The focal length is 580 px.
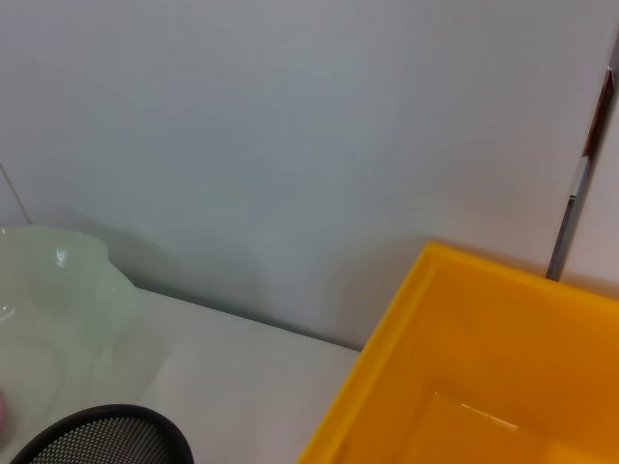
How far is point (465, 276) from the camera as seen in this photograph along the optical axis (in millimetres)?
309

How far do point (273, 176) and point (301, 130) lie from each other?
0.041 m

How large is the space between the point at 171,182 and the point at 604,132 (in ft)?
0.822

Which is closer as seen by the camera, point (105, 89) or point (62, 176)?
point (105, 89)

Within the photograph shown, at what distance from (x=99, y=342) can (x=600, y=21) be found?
0.357 m

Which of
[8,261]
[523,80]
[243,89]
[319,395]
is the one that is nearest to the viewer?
[523,80]

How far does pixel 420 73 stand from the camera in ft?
0.866

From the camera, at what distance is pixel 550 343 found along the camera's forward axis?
1.011 ft

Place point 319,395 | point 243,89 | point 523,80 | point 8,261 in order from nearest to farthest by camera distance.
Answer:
point 523,80 → point 243,89 → point 319,395 → point 8,261

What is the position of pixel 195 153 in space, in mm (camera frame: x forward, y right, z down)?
(353, -72, -48)

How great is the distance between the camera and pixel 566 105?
0.248 metres

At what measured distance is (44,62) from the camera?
1.159 feet

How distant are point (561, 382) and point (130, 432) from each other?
223 millimetres

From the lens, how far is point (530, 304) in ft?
0.987

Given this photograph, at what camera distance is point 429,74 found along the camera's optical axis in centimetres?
26.3

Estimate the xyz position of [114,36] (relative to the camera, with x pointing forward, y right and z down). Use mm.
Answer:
(319, -109, -107)

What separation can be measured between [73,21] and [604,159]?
281 millimetres

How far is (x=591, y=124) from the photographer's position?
25.5 cm

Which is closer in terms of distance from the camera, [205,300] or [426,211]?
[426,211]

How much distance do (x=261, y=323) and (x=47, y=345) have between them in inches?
5.91

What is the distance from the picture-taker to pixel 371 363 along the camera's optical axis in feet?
0.885

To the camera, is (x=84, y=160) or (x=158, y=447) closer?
(x=158, y=447)

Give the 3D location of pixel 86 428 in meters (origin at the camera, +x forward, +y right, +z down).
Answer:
(0.263, -0.102, 0.087)
